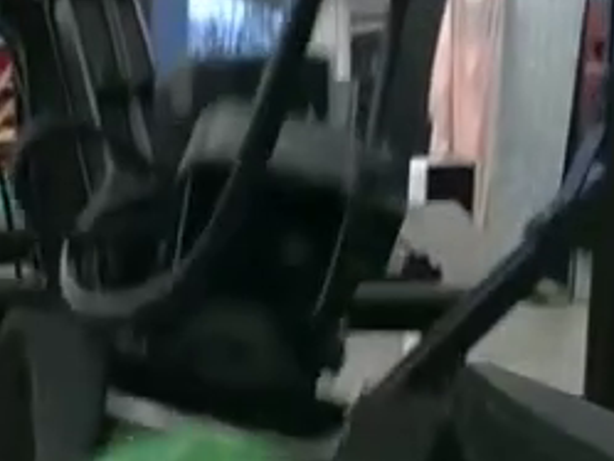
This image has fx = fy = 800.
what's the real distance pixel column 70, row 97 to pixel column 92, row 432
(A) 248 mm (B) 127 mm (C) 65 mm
(A) 248 mm
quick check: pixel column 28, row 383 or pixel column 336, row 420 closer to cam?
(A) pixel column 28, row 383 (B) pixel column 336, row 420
(A) pixel column 28, row 383
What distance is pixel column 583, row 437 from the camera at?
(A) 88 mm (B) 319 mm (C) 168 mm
(A) 88 mm
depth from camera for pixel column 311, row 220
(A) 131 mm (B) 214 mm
(B) 214 mm
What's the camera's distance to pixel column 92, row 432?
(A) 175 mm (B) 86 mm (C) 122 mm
(A) 175 mm
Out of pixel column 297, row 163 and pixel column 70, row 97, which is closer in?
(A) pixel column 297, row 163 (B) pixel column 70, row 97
(A) pixel column 297, row 163
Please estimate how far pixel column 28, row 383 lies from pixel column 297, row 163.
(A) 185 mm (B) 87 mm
(B) 87 mm
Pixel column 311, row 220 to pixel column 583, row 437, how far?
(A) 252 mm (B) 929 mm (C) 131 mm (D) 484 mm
(C) 131 mm
